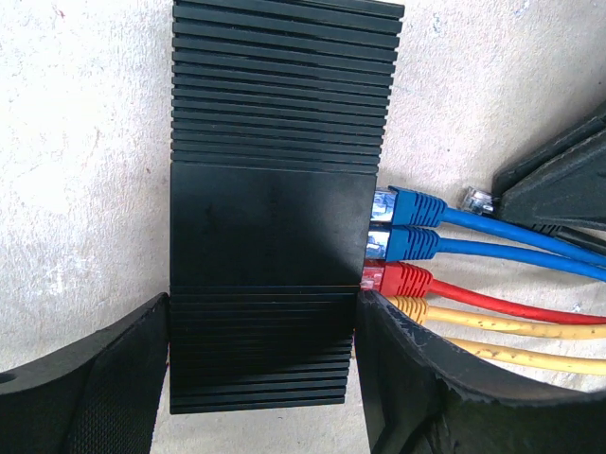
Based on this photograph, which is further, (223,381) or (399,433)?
(223,381)

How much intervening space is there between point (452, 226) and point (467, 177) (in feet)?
0.07

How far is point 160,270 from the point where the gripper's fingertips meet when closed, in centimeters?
4.3

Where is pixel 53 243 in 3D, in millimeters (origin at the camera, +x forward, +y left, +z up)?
(139, 88, -6)

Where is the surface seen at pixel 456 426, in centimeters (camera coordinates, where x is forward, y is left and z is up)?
(6.6, -2.5, -3.2)

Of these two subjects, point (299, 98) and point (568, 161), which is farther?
point (568, 161)

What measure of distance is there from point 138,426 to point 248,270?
0.05 metres

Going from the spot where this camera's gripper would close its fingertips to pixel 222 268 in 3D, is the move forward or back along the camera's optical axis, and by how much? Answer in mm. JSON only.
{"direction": "back", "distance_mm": 18}

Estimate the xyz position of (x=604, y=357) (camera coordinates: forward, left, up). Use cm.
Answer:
(23.8, -17.5, -7.6)

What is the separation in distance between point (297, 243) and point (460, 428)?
0.08 metres

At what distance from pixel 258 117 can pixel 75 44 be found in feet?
0.21

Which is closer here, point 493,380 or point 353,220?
point 493,380

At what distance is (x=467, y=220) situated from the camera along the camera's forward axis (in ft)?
0.54

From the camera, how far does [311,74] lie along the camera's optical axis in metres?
0.12

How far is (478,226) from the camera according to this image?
0.551ft

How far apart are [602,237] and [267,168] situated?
0.18m

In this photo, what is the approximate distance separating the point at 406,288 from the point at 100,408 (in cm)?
11.7

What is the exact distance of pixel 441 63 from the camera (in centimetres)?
15.8

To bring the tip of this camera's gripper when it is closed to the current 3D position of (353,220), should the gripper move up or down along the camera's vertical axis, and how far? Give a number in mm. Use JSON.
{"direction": "up", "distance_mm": 28}

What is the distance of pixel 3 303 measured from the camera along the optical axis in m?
0.14

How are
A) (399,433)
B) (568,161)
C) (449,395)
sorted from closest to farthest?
(449,395), (399,433), (568,161)

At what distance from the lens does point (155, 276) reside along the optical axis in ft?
0.50

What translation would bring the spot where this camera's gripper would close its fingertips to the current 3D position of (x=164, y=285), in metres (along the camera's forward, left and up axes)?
(0.007, 0.042, 0.003)

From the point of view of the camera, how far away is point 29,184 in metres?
0.13

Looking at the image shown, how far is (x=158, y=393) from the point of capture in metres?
0.12

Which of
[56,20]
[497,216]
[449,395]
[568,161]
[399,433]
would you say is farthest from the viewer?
[497,216]

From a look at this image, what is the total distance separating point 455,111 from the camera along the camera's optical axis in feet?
0.54
